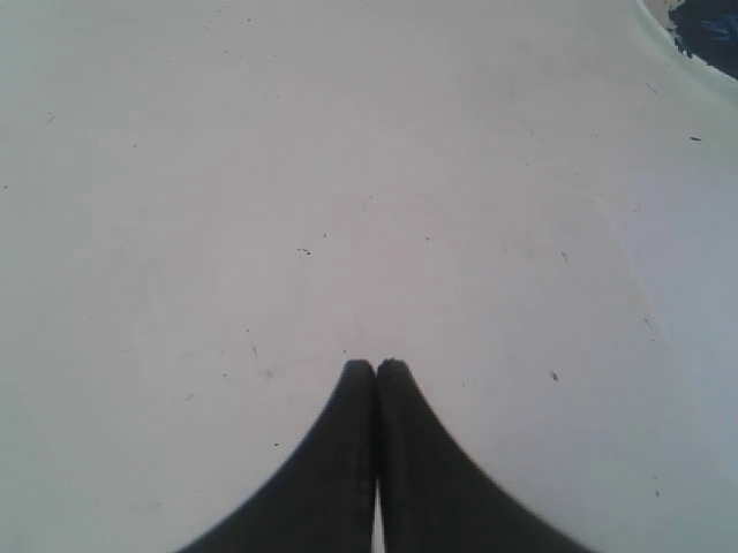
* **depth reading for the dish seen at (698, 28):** 0.461 m
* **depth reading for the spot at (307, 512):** 0.066 m
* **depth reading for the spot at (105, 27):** 0.522 m
